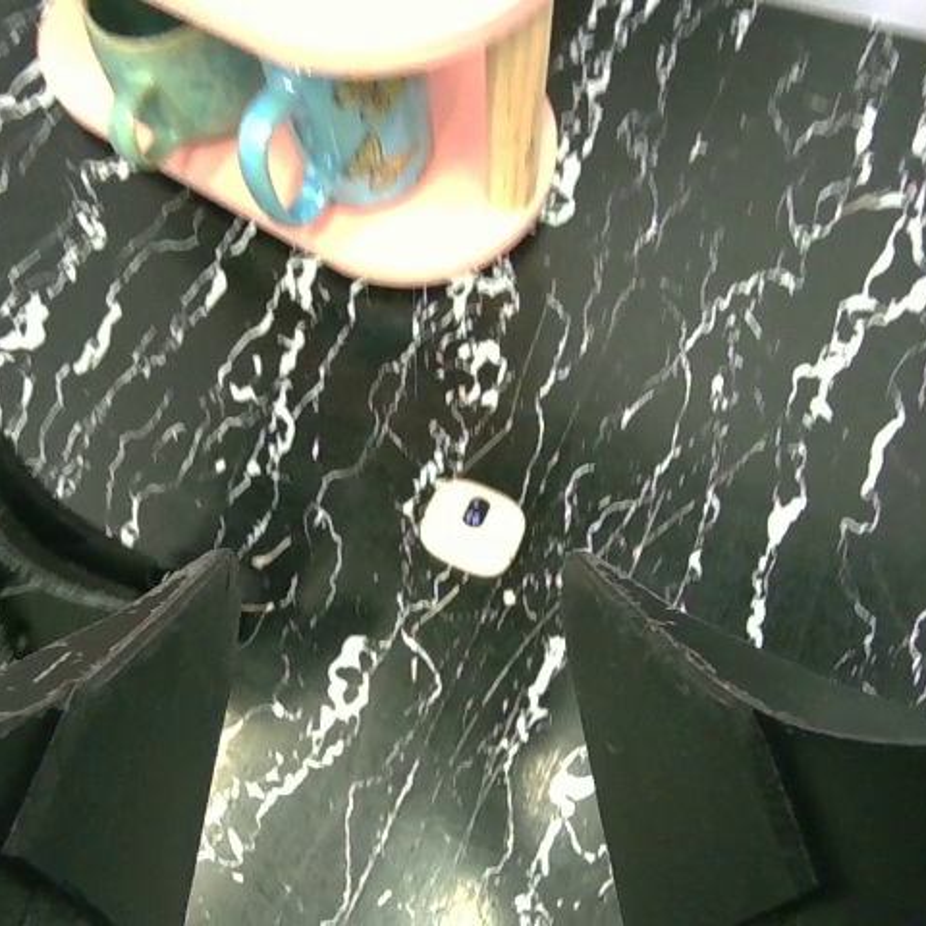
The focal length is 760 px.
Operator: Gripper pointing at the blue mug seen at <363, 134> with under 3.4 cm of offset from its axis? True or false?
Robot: false
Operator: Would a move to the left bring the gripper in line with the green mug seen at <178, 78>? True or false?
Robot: true
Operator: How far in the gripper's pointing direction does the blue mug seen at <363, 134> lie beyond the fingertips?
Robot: Only counting the approach direction, the blue mug seen at <363, 134> is forward of the fingertip plane by 30.7 cm.
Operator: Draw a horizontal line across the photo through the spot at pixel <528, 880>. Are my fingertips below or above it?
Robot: In the photo, the fingertips are above the spot at pixel <528, 880>.
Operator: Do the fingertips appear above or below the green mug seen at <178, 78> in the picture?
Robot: In the picture, the fingertips are below the green mug seen at <178, 78>.
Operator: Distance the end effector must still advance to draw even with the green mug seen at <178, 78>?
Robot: The forward distance from the fingertips along the gripper's pointing direction to the green mug seen at <178, 78> is 36.3 cm.
